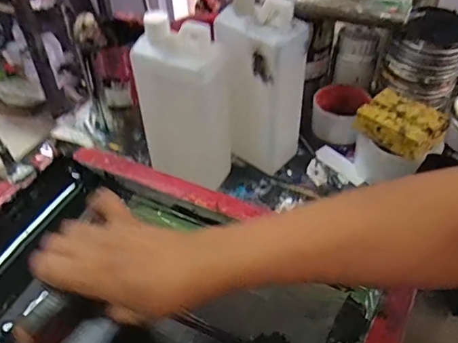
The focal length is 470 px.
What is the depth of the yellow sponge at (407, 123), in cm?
58.7
